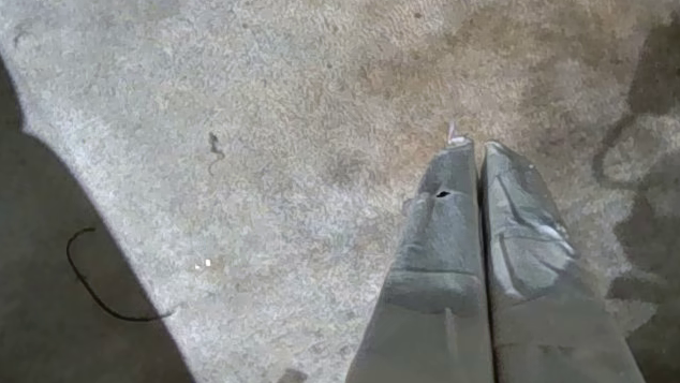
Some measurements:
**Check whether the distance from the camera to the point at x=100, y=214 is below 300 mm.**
no

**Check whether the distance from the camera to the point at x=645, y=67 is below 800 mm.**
yes

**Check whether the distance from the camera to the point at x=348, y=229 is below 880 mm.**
yes

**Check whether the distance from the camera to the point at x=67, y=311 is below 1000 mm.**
yes

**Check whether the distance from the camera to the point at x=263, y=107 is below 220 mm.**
no

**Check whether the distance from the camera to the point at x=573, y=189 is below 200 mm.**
no

